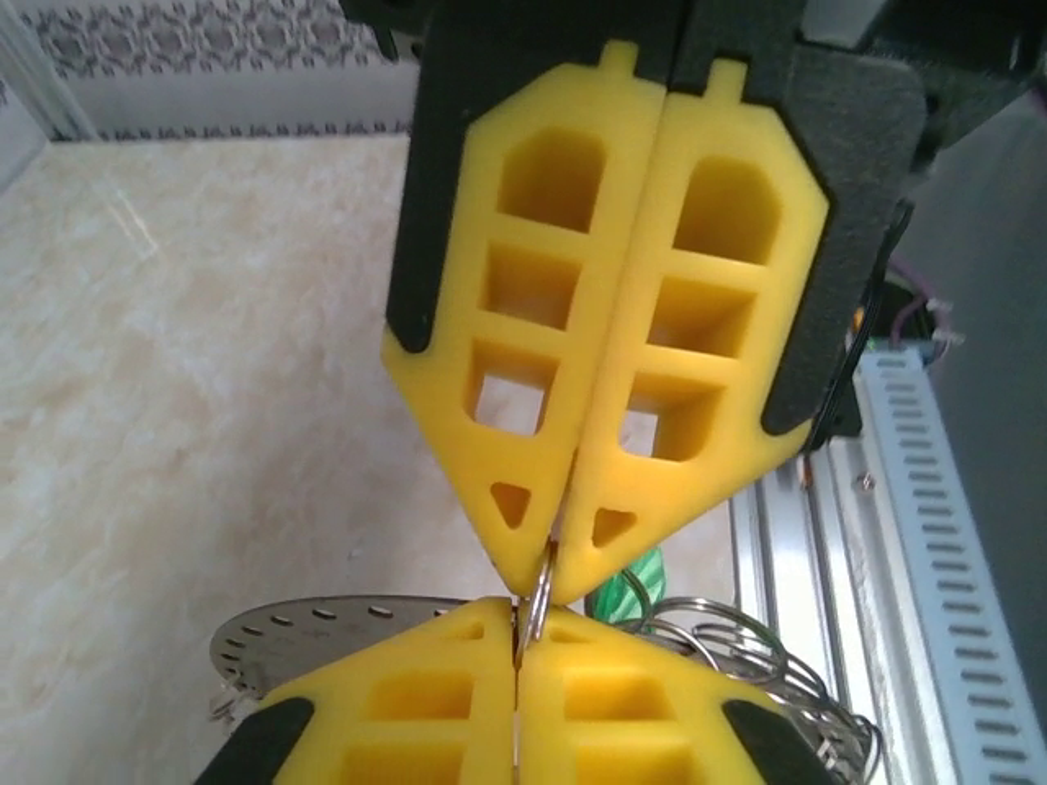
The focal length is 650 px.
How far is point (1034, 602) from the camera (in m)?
0.323
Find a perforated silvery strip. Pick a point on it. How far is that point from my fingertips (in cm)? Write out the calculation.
Where the fingertips would meet: at (518, 632), depth ≈ 9.4 cm
Perforated silvery strip: at (990, 720), depth ≈ 29.5 cm
Ahead = object depth − fingertip depth = 29.5 − 9.4 = 20.1 cm
Right of the fingertips ≈ 22.0 cm
Down from the fingertips ≈ 11.5 cm
Total distance = √(ahead² + right² + down²) = √(20.1² + 22.0² + 11.5²) = 31.9 cm
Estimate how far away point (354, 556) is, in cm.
37.9
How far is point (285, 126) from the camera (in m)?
0.737
